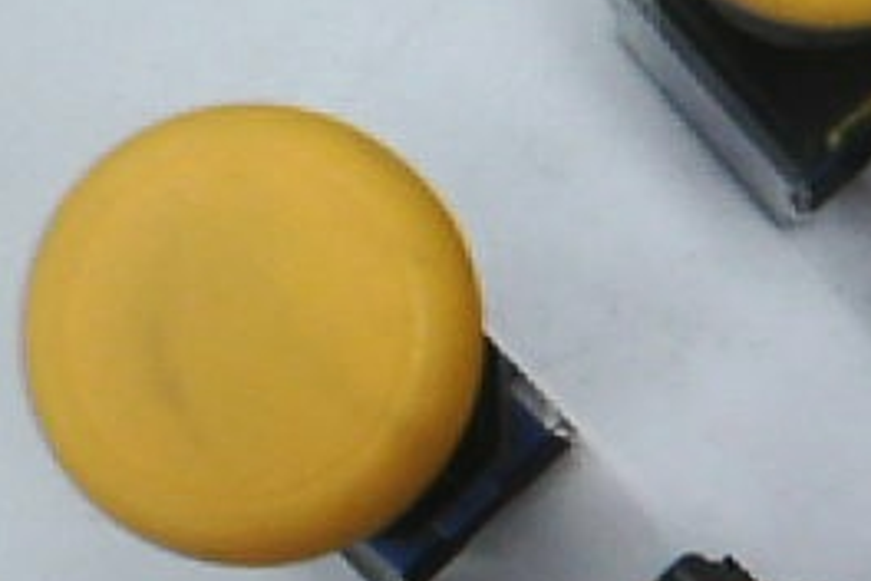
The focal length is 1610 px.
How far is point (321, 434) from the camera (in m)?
0.130
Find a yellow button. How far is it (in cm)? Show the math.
Pixel: (255, 325)
Edges: (255, 107), (255, 562)
Size in the image = 562 − 107 = 455 px
Physical size ≈ 3.7 cm
Distance from the camera = focal length × physical size / size in the image = 1610 × 3.7 / 455 = 13.1 cm
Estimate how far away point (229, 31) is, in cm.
21.0
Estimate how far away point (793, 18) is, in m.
0.134
